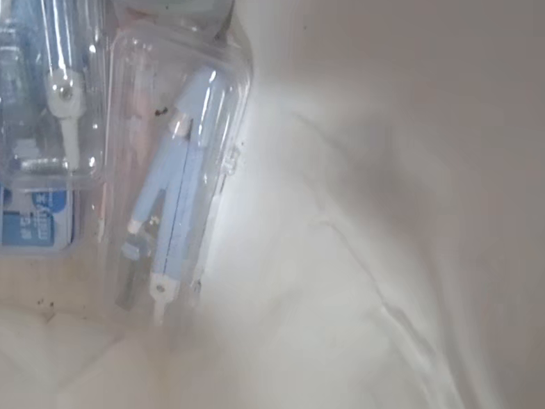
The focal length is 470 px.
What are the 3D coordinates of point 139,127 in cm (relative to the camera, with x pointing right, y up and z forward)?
(-5.4, 2.9, 18.6)

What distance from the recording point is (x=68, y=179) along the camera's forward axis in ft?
0.607

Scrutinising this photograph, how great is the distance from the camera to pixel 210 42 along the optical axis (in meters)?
0.179

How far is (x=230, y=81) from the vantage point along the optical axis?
18.2cm

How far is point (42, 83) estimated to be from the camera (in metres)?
0.166

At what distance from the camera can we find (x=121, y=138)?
7.33 inches

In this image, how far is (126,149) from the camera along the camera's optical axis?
0.188 meters

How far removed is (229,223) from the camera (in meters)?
0.199

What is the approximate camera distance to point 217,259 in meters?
0.206

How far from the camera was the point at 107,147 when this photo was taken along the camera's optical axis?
0.186m
